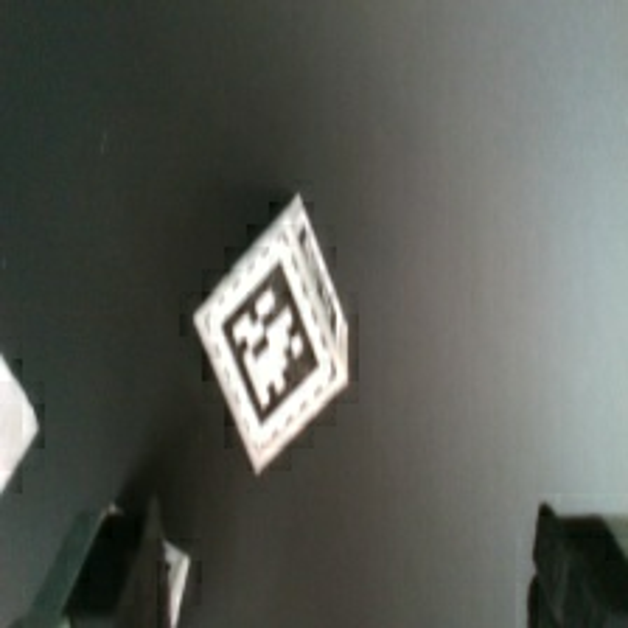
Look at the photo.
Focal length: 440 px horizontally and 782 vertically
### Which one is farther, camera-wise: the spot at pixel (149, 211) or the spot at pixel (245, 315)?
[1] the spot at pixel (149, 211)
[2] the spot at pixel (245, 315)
1

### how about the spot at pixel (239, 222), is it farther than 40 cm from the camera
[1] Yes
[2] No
2

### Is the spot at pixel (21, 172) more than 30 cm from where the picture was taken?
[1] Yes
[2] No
2

